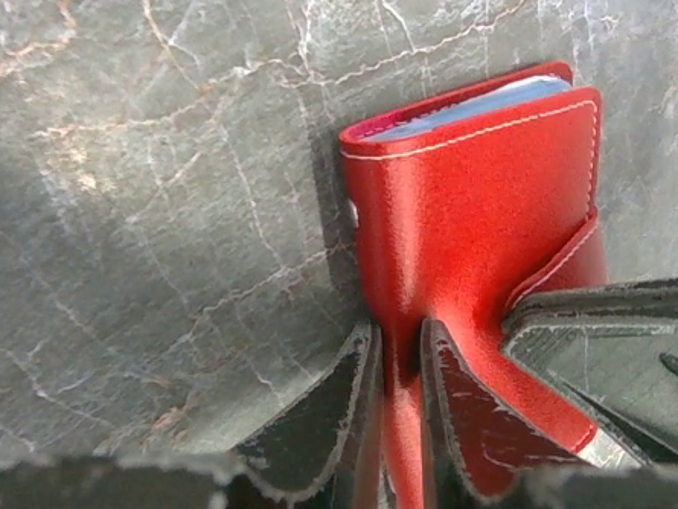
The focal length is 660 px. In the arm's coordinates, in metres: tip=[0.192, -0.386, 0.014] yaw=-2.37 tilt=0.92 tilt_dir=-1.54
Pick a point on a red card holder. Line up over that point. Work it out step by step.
Red card holder: at (471, 192)
Where the gripper would land: (377, 328)
Error right in the picture ≈ 0.013 m
Error up in the picture ≈ 0.033 m
Picture right, in the arm's axes = (cos(yaw), sin(yaw)) = (cos(-2.37), sin(-2.37)) = (-0.717, -0.697)
Picture up, in the arm's axes = (-sin(yaw), cos(yaw)) = (0.697, -0.717)
Move = error right × picture right + error up × picture up = 0.013 × (-0.717, -0.697) + 0.033 × (0.697, -0.717) = (0.014, -0.033) m
Goal = tip + move = (0.192, -0.386) + (0.014, -0.033) = (0.206, -0.419) m
Distance to move = √(0.014² + (-0.033)²) = 0.036 m
Lined up before the move (within 0.02 m)? 0.036 ≥ 0.02, so no
